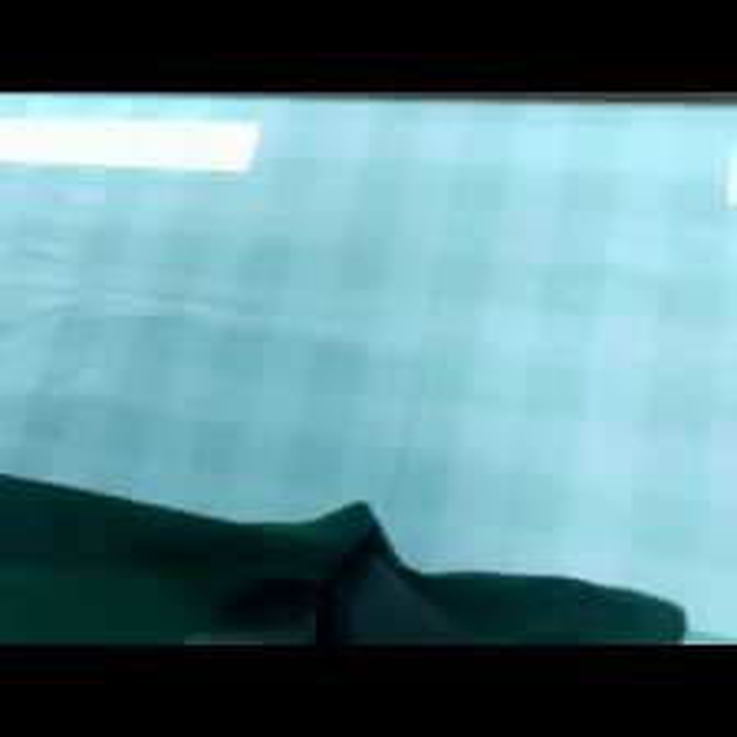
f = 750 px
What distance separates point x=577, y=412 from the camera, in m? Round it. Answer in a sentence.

The distance between the lens and point x=577, y=412 is 0.50m.

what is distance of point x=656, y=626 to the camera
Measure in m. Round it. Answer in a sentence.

The estimated depth of point x=656, y=626 from the camera is 0.45m.

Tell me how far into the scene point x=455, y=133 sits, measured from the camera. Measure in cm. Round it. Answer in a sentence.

Point x=455, y=133 lies at roughly 60cm from the camera.

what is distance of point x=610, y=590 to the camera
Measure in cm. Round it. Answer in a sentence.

Along the camera's viewing axis, point x=610, y=590 is 47cm out.

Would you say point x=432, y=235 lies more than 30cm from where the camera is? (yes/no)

Yes.

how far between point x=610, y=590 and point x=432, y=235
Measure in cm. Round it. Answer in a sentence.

The straight-line distance between point x=610, y=590 and point x=432, y=235 is 28cm.

